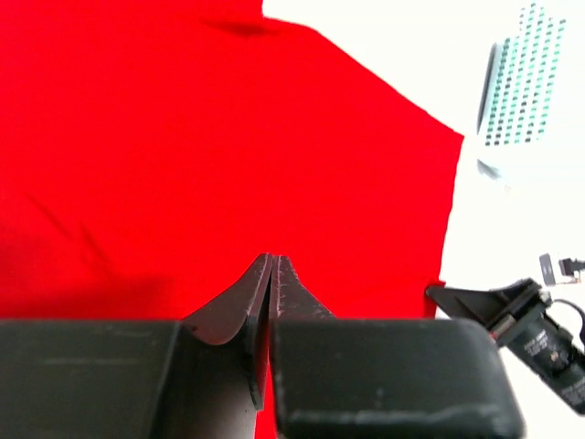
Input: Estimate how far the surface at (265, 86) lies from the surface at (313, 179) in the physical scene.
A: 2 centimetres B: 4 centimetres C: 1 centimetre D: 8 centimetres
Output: D: 8 centimetres
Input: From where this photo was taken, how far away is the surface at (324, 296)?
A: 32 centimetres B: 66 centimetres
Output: A: 32 centimetres
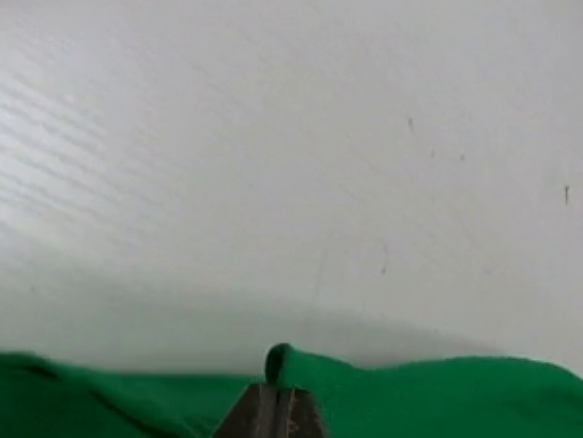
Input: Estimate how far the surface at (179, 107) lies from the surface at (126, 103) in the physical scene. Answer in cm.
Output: 2 centimetres
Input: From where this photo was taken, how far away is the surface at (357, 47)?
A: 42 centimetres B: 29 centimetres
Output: B: 29 centimetres
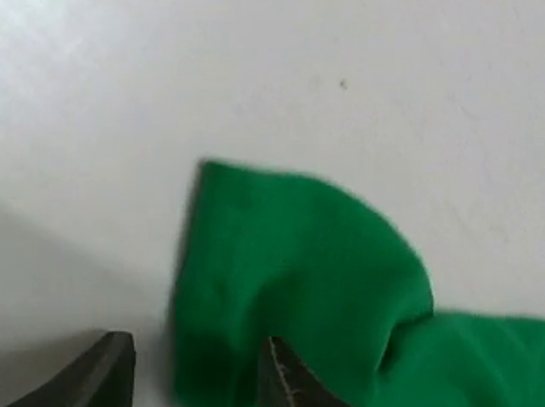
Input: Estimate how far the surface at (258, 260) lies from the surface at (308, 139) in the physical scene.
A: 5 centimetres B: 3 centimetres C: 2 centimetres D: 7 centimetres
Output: B: 3 centimetres
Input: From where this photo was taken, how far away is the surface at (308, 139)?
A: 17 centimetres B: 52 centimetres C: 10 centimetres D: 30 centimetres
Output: A: 17 centimetres
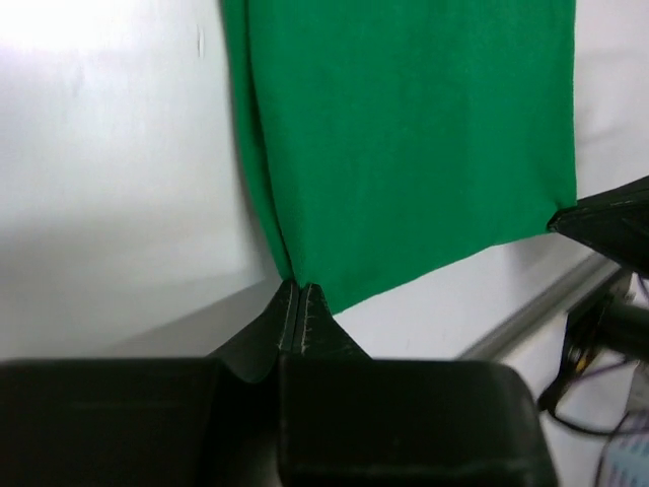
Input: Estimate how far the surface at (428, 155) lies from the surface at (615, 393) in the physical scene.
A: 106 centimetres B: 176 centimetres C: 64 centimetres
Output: C: 64 centimetres
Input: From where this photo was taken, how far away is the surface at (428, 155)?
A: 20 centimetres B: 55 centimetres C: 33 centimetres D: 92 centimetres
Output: A: 20 centimetres
